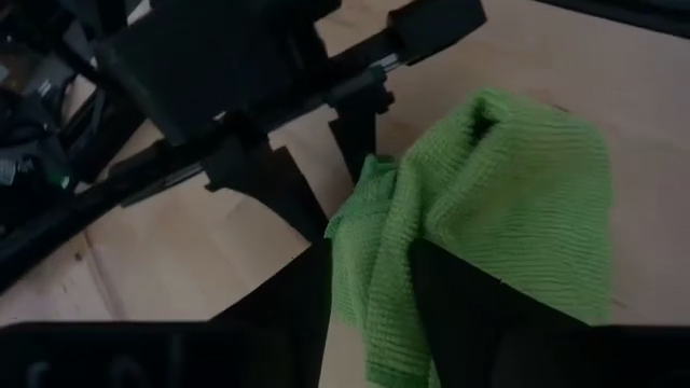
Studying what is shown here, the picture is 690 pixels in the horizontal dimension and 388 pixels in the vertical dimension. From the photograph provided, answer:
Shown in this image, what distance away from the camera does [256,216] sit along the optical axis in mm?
235

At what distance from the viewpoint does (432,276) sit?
0.292 feet

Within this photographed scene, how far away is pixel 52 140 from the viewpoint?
12.91 inches

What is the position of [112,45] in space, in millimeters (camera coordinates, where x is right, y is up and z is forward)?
(-66, 43, 97)

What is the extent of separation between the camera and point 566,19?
19.7 cm

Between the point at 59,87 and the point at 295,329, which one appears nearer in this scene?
the point at 295,329

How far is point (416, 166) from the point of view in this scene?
0.407ft

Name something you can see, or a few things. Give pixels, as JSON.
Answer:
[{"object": "cloth", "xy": [371, 313]}]

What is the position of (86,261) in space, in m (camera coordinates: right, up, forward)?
(-0.221, -0.054, 0.292)

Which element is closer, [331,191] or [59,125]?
[331,191]

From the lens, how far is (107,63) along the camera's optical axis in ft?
0.328

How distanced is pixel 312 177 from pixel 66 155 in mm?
251

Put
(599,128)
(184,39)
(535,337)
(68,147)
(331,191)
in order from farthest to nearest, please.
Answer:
(68,147)
(331,191)
(599,128)
(184,39)
(535,337)

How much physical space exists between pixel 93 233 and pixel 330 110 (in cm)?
23.8

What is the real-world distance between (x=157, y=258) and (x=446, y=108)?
0.751 ft

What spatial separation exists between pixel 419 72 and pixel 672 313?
17.5 cm

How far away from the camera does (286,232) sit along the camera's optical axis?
0.220m

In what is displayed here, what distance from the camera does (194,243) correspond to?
0.249m
